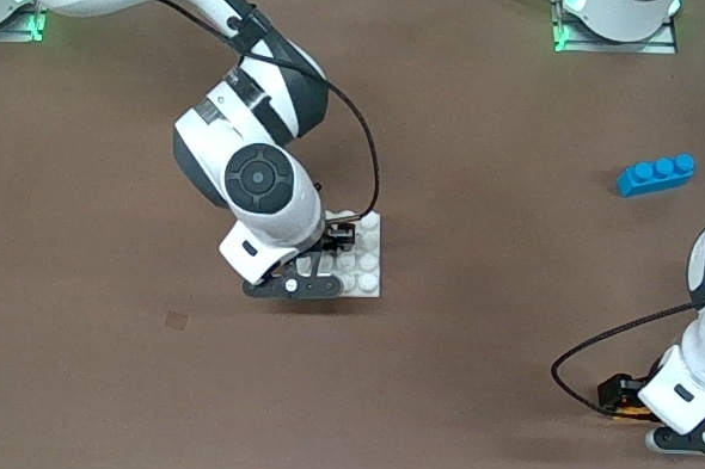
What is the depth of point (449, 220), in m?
1.162
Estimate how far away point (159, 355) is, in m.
1.097
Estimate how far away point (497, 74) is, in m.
1.243
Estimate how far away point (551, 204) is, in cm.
116.7
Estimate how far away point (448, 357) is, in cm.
109.2
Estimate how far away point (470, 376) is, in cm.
108.6
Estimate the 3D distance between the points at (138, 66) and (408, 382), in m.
0.660
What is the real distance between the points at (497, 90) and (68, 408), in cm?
81.3
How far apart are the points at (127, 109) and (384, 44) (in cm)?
42.4
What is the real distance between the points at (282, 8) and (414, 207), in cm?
40.3
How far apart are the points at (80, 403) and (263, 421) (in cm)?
25.4
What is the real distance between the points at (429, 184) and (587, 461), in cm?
45.7
